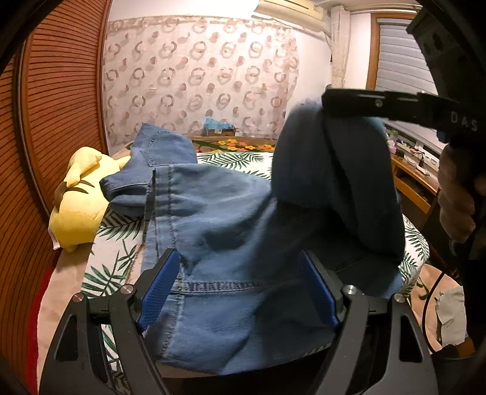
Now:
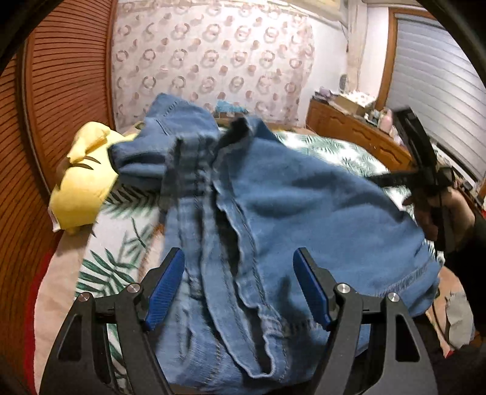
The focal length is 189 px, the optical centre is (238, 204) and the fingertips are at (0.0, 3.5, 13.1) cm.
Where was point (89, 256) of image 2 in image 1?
[89, 270]
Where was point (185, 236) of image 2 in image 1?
[161, 247]
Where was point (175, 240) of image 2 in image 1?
[154, 251]
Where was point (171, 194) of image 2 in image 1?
[151, 215]
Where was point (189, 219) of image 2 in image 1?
[164, 233]
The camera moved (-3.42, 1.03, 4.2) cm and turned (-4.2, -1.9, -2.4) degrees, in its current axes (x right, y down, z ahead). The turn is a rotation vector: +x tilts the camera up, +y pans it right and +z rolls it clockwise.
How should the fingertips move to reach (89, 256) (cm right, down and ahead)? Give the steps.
Match in image 1: (89, 270)
Lens distortion: too large to triangulate
Depth ~ 13.7 cm
Right of the camera ~ -14.7 cm
Down from the camera ~ 5.1 cm
From the fingertips = (right, down, depth) - fingertips = (-14.7, 5.1, 13.7) - (0.0, 3.5, 13.1) = (-14.7, 1.6, 0.6) cm
Is that point where the fingertips would close? no
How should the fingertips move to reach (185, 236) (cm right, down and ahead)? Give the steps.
Match in image 1: (161, 247)
Lens distortion: too large to triangulate
Depth ~ 13.0 cm
Right of the camera ~ -3.8 cm
Down from the camera ~ 2.3 cm
From the fingertips = (right, down, depth) - fingertips = (-3.8, 2.3, 13.0) - (0.0, 3.5, 13.1) = (-3.8, -1.2, -0.1) cm
Is that point where the fingertips would close? maybe
